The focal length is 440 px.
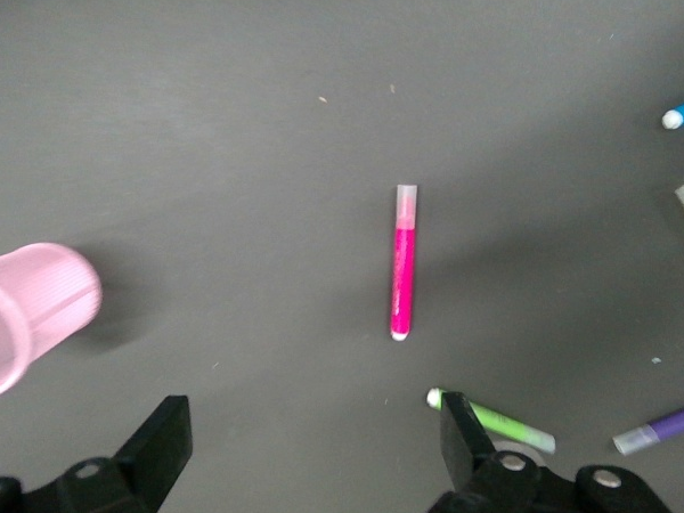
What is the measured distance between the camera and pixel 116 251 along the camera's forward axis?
37.0cm

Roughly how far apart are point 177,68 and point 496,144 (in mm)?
258

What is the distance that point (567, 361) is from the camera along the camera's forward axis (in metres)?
0.405

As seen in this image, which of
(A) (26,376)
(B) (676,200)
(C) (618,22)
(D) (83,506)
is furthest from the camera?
(A) (26,376)

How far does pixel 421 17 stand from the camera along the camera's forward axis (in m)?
0.332

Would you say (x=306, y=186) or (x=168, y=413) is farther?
(x=306, y=186)

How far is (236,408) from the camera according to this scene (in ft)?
1.339

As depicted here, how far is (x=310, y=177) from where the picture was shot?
0.360m

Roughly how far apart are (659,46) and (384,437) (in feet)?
1.324

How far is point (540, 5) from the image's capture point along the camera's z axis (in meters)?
0.332

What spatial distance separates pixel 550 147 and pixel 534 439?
0.268 m

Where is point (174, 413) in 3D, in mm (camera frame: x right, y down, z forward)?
(-52, 49, 138)

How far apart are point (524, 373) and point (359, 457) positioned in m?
0.176

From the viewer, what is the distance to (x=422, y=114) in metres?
0.350

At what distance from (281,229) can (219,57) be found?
140 mm

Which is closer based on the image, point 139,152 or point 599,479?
point 599,479

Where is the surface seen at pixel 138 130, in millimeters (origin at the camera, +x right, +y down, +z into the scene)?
(-160, -99, 347)

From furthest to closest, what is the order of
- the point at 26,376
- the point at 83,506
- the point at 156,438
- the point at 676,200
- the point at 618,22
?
the point at 26,376
the point at 676,200
the point at 618,22
the point at 156,438
the point at 83,506

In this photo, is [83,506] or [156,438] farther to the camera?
[156,438]

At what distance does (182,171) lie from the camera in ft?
1.167

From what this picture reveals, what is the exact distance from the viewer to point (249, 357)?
396 millimetres

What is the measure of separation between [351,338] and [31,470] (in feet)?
1.091

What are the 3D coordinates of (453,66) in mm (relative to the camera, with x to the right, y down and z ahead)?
(86, -148, 341)
